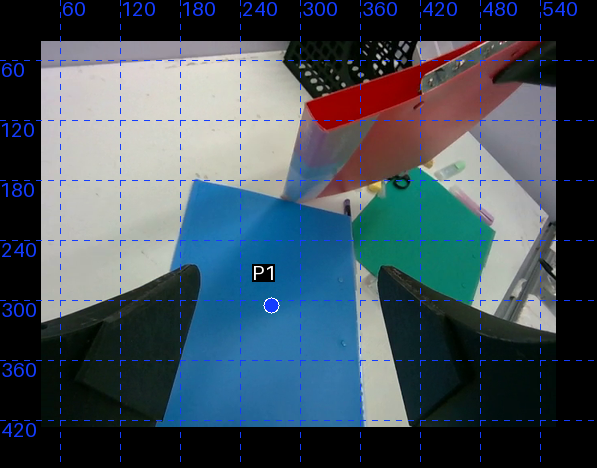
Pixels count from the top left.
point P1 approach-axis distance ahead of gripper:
10.0 cm
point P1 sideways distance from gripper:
left by 3.0 cm
